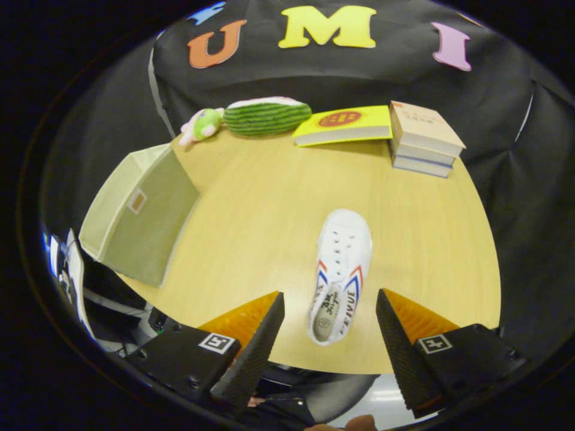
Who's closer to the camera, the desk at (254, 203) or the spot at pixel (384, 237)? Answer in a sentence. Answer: It looks like the spot at pixel (384, 237) is nearer.
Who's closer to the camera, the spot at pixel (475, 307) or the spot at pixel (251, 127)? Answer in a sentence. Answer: It looks like the spot at pixel (475, 307) is nearer.
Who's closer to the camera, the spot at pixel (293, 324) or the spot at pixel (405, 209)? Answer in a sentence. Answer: It looks like the spot at pixel (293, 324) is nearer.
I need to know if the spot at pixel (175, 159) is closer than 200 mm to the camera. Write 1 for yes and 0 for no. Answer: 0
